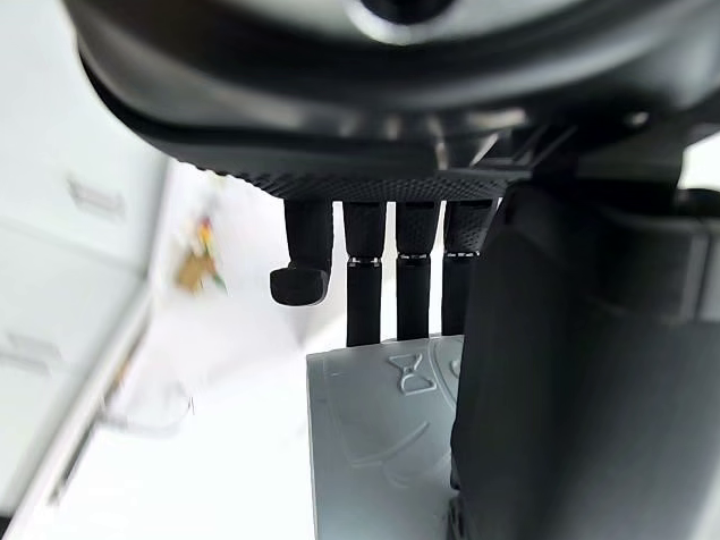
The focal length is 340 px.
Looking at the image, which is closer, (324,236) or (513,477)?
(513,477)

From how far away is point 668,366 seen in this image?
3.5cm

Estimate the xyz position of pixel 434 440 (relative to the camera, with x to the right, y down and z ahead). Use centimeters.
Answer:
(2.0, 4.4, 8.5)

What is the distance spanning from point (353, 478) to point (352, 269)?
71 millimetres

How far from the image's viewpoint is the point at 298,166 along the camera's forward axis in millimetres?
63

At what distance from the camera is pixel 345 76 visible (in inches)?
1.75

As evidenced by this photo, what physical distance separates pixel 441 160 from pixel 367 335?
0.282 ft

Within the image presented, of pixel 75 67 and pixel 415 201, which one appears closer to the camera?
pixel 415 201

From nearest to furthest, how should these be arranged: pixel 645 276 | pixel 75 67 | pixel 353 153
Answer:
pixel 645 276 < pixel 353 153 < pixel 75 67

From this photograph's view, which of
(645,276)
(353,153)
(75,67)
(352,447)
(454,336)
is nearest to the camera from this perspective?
(645,276)

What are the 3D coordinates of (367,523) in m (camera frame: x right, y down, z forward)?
(0.002, 0.059, 0.077)

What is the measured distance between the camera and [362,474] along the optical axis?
8.4 cm

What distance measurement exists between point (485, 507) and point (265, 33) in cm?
7.7

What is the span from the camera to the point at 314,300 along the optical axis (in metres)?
0.125

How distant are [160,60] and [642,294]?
62 millimetres

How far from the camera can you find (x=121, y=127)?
831 millimetres

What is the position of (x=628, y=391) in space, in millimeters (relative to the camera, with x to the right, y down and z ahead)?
(31, 14, 37)

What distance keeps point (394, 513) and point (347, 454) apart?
0.060 feet

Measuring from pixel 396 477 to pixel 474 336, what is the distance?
5.0 centimetres

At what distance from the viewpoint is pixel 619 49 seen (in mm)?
38

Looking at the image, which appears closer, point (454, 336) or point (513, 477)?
point (513, 477)

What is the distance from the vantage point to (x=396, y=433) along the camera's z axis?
0.090m

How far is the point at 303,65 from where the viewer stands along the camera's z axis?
0.144ft
